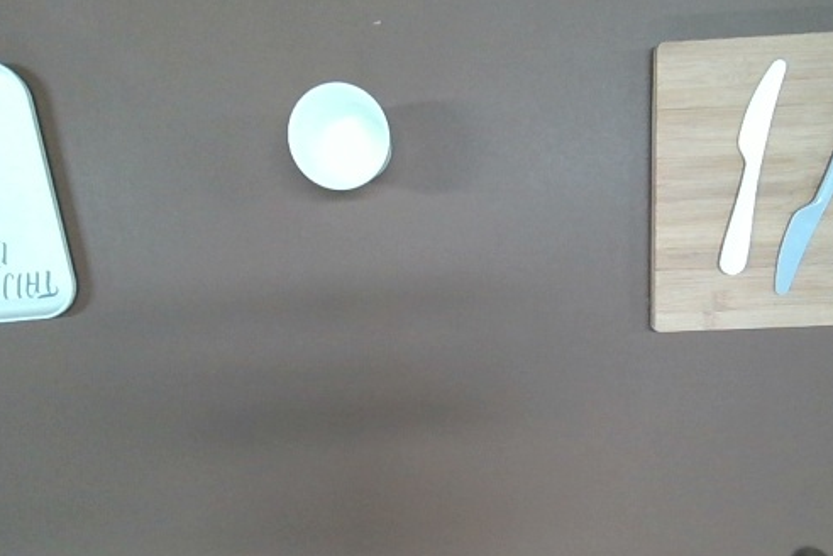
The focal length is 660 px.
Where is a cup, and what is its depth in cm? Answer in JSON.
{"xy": [337, 126], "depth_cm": 53.6}
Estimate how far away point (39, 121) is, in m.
0.57
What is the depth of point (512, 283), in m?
0.59
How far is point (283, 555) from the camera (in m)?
0.66
